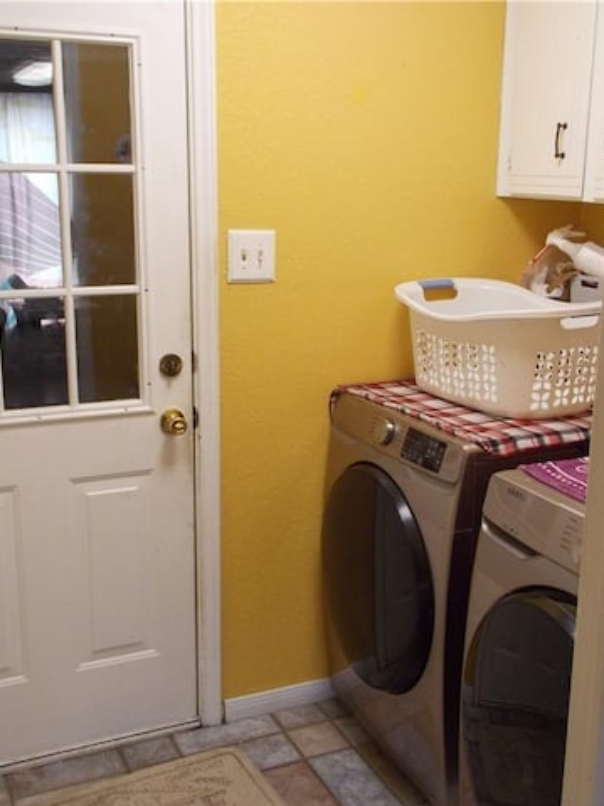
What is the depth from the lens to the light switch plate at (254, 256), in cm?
226.8
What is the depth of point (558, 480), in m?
1.744
